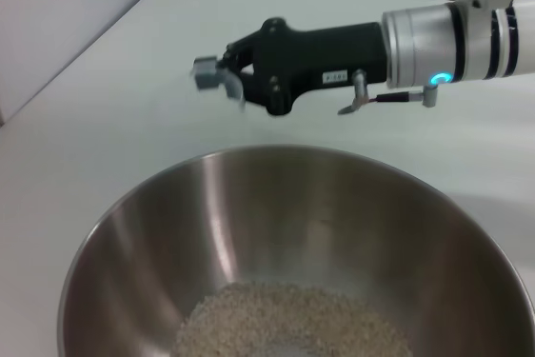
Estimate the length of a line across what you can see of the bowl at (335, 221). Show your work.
Actual span ~ 21.1 cm
Edge pixels: (78, 251), (502, 251)
Span in pixels = 502 - 78 = 424 px
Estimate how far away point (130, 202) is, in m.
0.332
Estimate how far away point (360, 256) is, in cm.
36.8
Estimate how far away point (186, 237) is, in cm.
36.5
